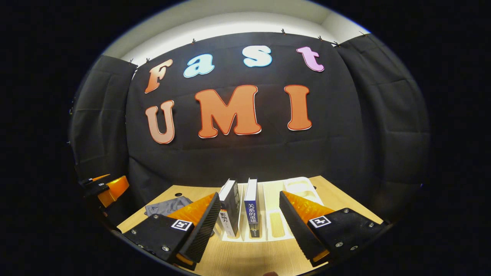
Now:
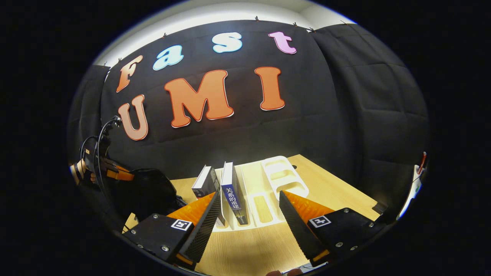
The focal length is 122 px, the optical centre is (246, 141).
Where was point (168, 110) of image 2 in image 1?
[196, 120]
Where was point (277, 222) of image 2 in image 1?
[288, 238]
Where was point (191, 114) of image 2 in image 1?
[219, 127]
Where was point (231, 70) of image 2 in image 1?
[261, 86]
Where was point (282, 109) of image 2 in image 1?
[308, 130]
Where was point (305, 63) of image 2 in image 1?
[332, 81]
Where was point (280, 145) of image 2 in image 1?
[303, 165]
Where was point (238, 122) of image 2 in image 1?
[265, 139]
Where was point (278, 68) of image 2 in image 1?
[307, 87]
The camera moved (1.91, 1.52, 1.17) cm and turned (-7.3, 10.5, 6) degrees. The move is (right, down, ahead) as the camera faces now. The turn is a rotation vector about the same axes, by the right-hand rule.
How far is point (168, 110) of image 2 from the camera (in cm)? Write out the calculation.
Match in image 1: (196, 120)
Lens distortion: too large to triangulate
Depth ≈ 54.7 cm
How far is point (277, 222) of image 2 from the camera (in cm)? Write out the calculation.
Match in image 1: (288, 238)
Lens distortion: too large to triangulate
Depth ≈ 32.0 cm
